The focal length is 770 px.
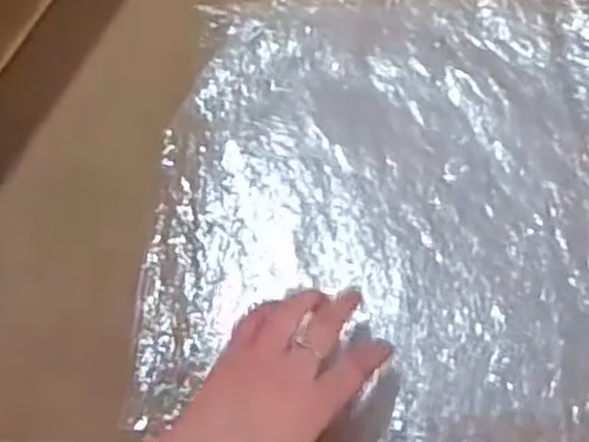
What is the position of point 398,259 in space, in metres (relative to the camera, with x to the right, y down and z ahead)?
(0.077, 0.028, 0.570)

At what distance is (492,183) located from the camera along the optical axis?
0.60 metres

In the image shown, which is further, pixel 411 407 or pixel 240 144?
pixel 240 144

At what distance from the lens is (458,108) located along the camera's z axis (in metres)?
0.62

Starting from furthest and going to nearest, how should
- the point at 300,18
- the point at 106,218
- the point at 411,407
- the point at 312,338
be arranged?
the point at 300,18 → the point at 106,218 → the point at 411,407 → the point at 312,338

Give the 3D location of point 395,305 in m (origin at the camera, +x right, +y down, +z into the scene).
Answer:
(0.073, 0.061, 0.555)

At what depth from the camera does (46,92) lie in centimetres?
61.9

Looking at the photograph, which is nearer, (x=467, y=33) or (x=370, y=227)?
(x=370, y=227)

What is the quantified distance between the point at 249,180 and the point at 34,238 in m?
0.16

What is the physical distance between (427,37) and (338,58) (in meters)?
0.08

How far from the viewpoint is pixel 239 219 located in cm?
57.7

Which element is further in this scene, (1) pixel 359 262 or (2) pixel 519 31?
(2) pixel 519 31

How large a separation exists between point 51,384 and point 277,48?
0.31 meters

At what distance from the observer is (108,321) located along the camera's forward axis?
22.29 inches

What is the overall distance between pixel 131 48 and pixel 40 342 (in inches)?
9.61

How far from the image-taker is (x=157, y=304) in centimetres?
54.9

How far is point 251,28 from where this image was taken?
0.64 meters

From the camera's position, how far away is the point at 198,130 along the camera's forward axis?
1.984 feet

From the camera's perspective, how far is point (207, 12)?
64.3 centimetres

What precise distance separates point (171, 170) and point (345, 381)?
0.23 m

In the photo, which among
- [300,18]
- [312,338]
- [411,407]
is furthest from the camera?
[300,18]

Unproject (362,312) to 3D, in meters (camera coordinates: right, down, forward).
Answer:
(0.049, 0.065, 0.550)

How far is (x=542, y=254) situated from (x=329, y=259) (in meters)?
0.16
